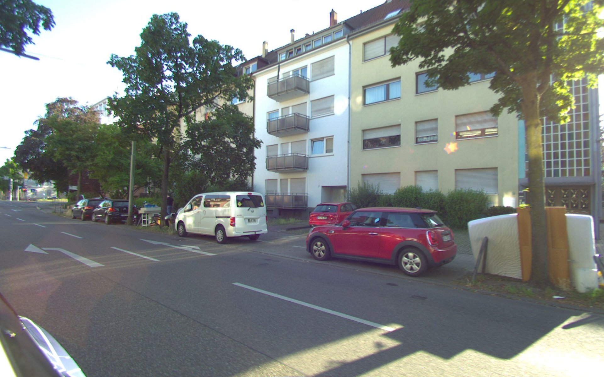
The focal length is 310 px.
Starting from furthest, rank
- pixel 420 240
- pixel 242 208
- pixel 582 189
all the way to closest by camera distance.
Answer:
pixel 582 189, pixel 242 208, pixel 420 240

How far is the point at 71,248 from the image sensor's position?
9266 millimetres

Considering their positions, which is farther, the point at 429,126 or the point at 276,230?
the point at 429,126

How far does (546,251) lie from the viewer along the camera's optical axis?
565cm

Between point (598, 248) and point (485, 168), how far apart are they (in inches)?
430

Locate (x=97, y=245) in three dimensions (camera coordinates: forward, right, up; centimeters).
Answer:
(990, -630, -179)

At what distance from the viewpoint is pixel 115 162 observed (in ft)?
83.6

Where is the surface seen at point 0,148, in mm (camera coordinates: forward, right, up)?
(43160, -40871, 5210)

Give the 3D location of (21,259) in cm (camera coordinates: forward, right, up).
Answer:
(742, -652, -165)

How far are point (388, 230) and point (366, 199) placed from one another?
11.4 m

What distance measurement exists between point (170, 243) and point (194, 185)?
354 inches

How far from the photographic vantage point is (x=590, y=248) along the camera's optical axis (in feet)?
18.1

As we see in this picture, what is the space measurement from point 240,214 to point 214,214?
3.72 ft

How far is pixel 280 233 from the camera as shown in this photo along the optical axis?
1485 centimetres

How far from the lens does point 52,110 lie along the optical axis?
49.7m

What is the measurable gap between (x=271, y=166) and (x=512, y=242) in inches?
720

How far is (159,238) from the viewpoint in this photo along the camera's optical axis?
1253cm

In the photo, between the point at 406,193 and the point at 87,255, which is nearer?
the point at 87,255

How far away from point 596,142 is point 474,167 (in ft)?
14.7

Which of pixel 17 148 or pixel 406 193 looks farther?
pixel 17 148

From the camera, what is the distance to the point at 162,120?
43.7 feet

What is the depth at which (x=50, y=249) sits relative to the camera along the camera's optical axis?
8.74 meters

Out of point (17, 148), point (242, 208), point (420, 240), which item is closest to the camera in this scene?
point (420, 240)
